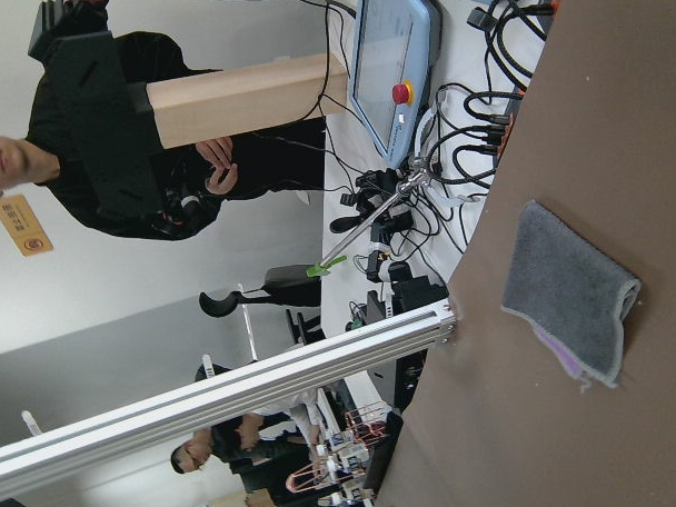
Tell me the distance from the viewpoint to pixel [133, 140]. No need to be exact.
~997 mm

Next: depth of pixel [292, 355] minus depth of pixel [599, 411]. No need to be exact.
~149 mm

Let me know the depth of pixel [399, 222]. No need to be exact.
~956 mm

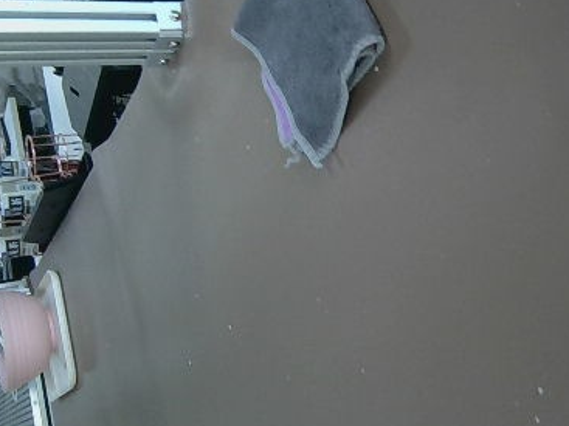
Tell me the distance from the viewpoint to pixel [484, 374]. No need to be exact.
~348 mm

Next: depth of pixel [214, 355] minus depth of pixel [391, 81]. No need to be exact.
~305 mm

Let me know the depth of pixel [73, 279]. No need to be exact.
~1265 mm

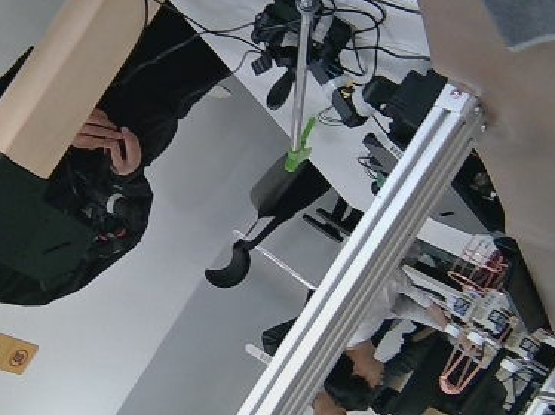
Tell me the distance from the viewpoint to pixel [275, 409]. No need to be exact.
~723 mm

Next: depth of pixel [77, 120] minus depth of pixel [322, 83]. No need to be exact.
~172 mm

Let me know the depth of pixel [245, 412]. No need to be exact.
~740 mm

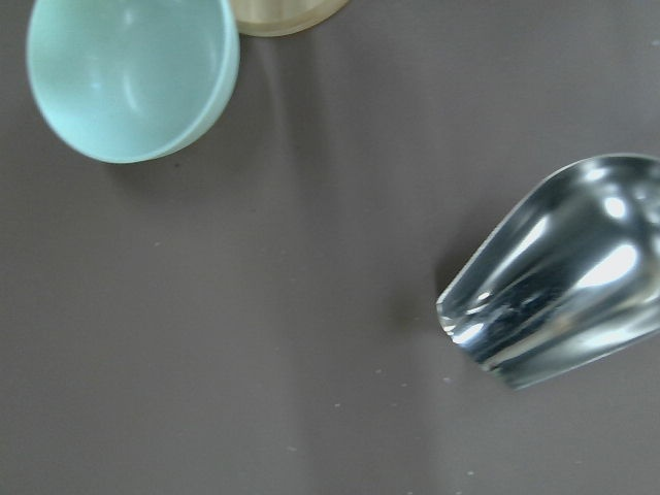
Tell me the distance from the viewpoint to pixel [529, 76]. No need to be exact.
~278 mm

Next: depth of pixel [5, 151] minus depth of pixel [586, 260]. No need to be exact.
~116 mm

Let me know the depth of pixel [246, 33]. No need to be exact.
~311 mm

